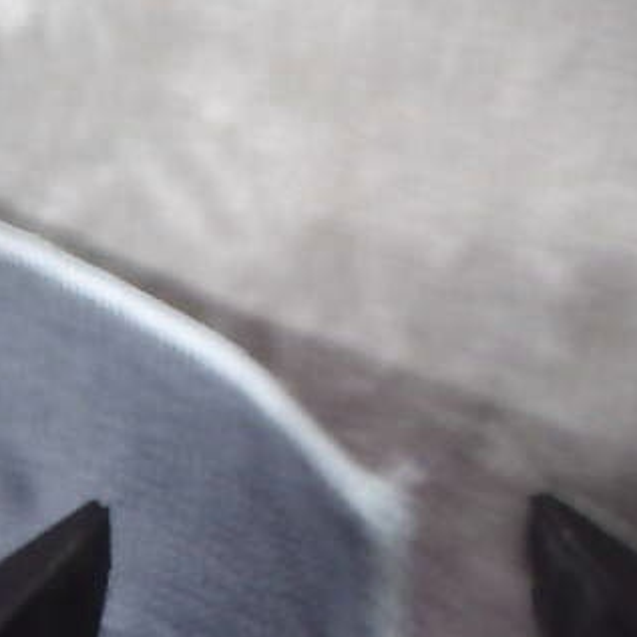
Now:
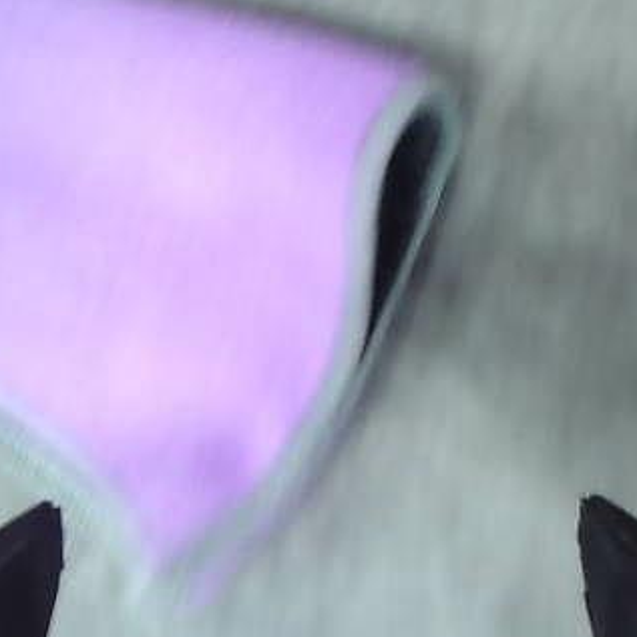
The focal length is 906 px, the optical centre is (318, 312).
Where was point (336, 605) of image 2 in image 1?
out of view
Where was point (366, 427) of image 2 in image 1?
out of view
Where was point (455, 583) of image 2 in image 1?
out of view
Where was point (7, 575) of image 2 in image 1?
on the gripper
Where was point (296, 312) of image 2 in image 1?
out of view
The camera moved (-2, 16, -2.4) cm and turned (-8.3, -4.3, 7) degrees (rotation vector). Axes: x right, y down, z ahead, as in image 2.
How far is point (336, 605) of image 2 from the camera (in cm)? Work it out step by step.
Same point in image 1: out of view, so can't triangulate
Depth by eye ≈ 19.1 cm
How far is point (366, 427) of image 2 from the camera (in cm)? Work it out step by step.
Same point in image 1: out of view, so can't triangulate
Depth by eye ≈ 18.8 cm
